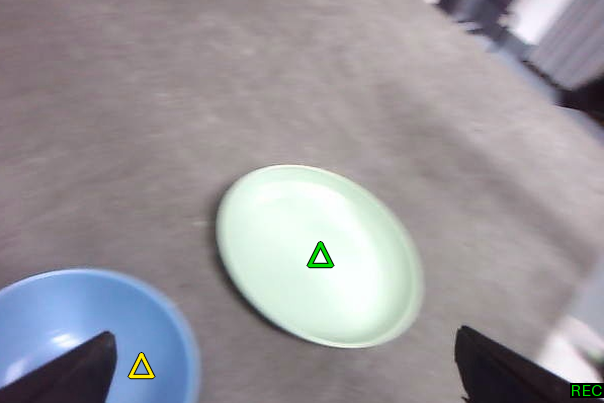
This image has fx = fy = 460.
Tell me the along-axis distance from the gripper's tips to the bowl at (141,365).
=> 16.2 cm
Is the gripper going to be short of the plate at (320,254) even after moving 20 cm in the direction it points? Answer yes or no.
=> yes
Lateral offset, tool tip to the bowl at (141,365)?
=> left: 10.3 cm
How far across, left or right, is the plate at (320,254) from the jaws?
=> right: 3.1 cm
